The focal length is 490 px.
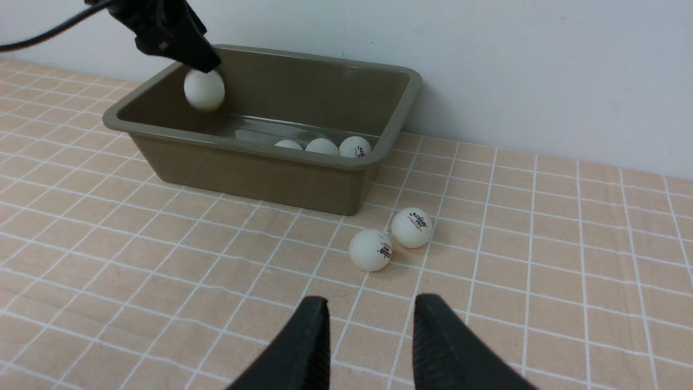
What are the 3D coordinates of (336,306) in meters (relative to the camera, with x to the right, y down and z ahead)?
(-0.018, 0.090, 0.432)

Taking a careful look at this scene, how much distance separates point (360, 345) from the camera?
400 mm

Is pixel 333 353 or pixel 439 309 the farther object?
pixel 333 353

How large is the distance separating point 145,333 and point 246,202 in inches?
7.26

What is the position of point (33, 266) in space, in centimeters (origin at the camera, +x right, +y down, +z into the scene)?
(-31.4, 6.1, 47.8)

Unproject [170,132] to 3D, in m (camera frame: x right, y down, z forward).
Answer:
(-0.186, -0.070, 0.489)

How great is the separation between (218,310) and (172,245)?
0.106 m

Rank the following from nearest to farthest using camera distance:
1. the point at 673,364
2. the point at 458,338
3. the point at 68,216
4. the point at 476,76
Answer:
the point at 458,338
the point at 673,364
the point at 68,216
the point at 476,76

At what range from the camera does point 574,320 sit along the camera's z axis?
0.419 meters

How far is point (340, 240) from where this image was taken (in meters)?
0.498

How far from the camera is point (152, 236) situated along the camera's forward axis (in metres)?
0.507

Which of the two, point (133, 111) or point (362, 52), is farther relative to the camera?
point (362, 52)

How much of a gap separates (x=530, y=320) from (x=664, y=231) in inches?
7.97

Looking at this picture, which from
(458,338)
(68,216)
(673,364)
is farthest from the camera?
(68,216)

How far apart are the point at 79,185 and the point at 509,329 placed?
502mm

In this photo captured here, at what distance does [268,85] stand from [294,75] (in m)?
0.042

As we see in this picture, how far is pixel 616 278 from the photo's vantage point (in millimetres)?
457

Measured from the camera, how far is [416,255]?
1.581 feet

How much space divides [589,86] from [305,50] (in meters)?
0.354

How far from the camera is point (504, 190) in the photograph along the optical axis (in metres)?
0.565

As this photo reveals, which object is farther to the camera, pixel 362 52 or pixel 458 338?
pixel 362 52

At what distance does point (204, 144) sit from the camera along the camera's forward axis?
47.9 cm

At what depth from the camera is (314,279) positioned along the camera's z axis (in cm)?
45.7
